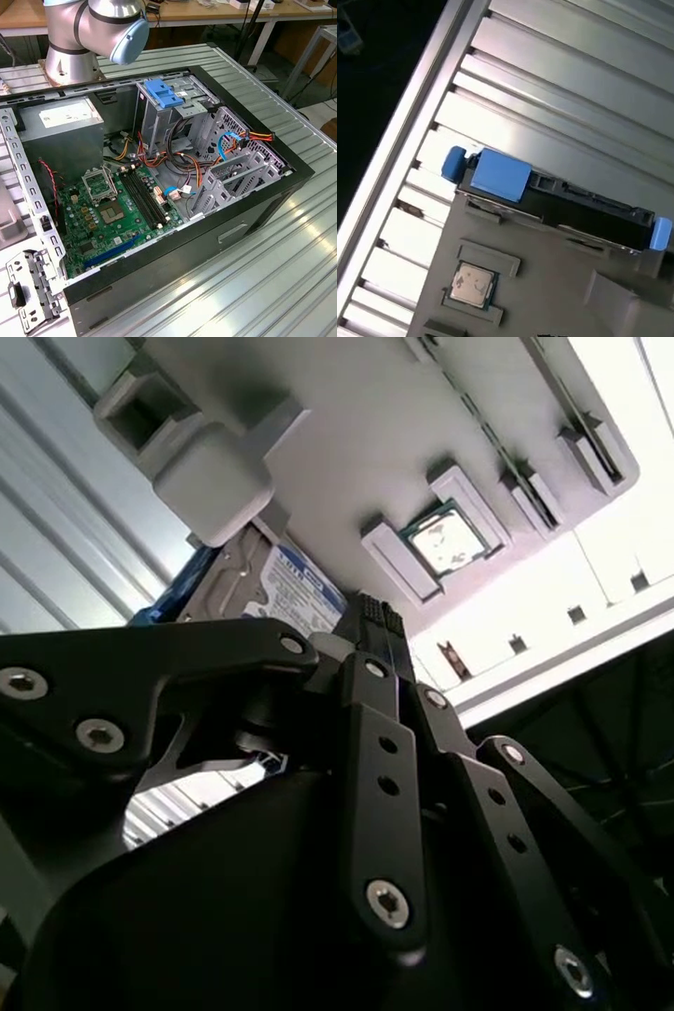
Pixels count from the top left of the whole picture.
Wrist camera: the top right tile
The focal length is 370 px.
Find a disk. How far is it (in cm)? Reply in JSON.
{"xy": [591, 211], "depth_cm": 18.8}
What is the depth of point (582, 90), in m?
0.35
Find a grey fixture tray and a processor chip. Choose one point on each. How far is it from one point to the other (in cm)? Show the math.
Grey fixture tray: at (540, 300), depth ≈ 33.2 cm
Processor chip: at (474, 283), depth ≈ 32.3 cm
Difference in the image plane ≈ 6.1 cm
Depth difference = 33.2 − 32.3 = 0.9 cm
Total distance = √(difference in the image plane² + depth difference²) = √(6.1² + 0.9²) = 6.2 cm
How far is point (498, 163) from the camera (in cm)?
18.3
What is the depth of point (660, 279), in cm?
33.8
